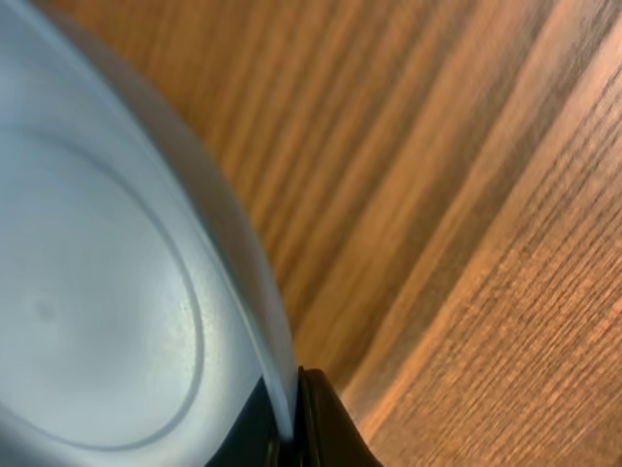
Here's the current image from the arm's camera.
Q1. How much distance separates the camera from the spot at pixel [257, 84]? Tell me briefly.
A1. Depth: 0.124 metres.

Q2. Give the depth of the spot at pixel [398, 117] relative to the camera. Tell me briefly.
A2. Its depth is about 0.120 metres.

Q3. What distance separates the spot at pixel [20, 398] from the camera? Tell me briefly.
A3. I'd estimate 0.135 metres.

Q4. Camera distance of the spot at pixel [355, 204]? Tell me briefly.
A4. Estimated at 0.128 metres.

Q5. Check whether the distance from the camera to the spot at pixel [112, 49] is below 0.3 metres. (Y/N)
A5. Y

Q6. From the camera, how far is the spot at pixel [604, 142]? Tell me briefly.
A6. Somewhere near 0.113 metres.

Q7. Say the depth of the spot at pixel [178, 78]. Tell me briefly.
A7. 0.127 metres from the camera.

